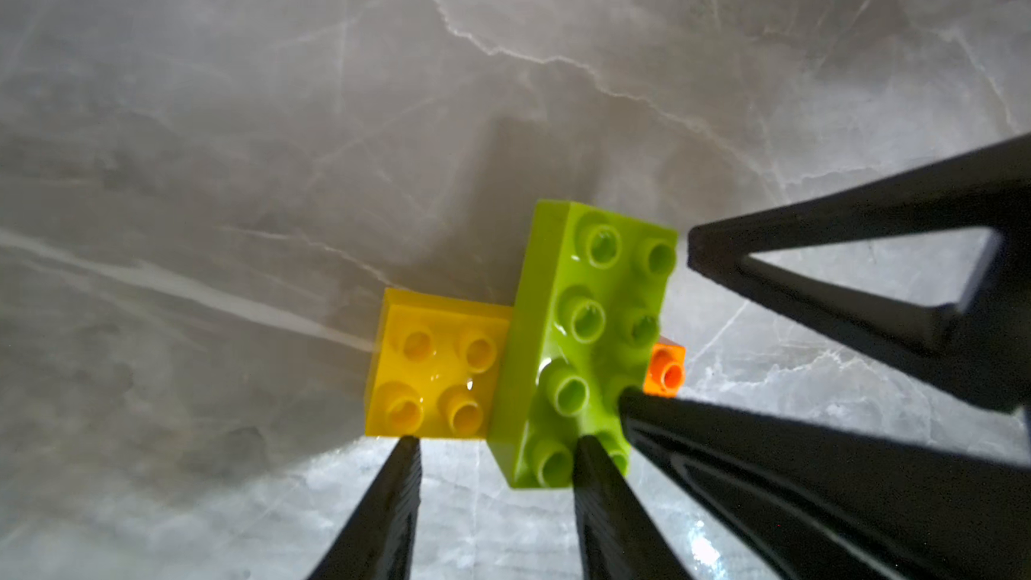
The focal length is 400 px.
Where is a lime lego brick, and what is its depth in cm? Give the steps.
Position in the image: (601, 261)
Edge pixels: (549, 487), (611, 212)
Apparent size = sqrt((611 - 549)^2 + (487 - 212)^2) = 282 px
True size: about 6.1 cm
Depth = focal length * true size / apparent size = 400 * 6.1 / 282 = 8.7 cm
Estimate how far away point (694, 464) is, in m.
0.078
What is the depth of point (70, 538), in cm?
9.7
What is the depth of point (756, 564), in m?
0.182
